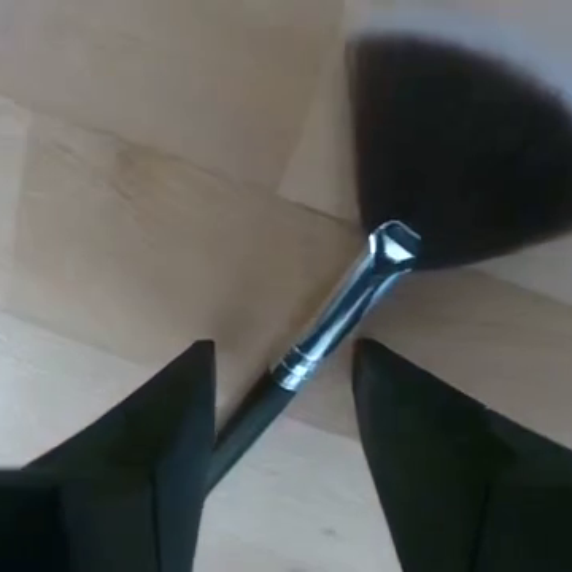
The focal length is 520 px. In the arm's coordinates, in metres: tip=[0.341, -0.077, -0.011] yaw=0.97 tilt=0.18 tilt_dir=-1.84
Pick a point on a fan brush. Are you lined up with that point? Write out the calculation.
Fan brush: pixel (482, 143)
Where the gripper would land: (293, 377)
Error right in the image: about 0.024 m
Error up in the image: about 0.052 m
Image right, in the arm's axes = (cos(yaw), sin(yaw)) = (cos(0.97), sin(0.97)) = (0.565, 0.825)
Image up, in the arm's axes = (-sin(yaw), cos(yaw)) = (-0.825, 0.565)
Move = error right * image right + error up * image up = 0.024 * (0.565, 0.825) + 0.052 * (-0.825, 0.565) = (-0.029, 0.049) m
New position = tip + move = (0.341, -0.077) + (-0.029, 0.049) = (0.312, -0.028) m
Length of the move = sqrt((-0.029)^2 + 0.049^2) = 0.057 m
Lined up (within 0.02 m)? 0.057 >= 0.02, so no
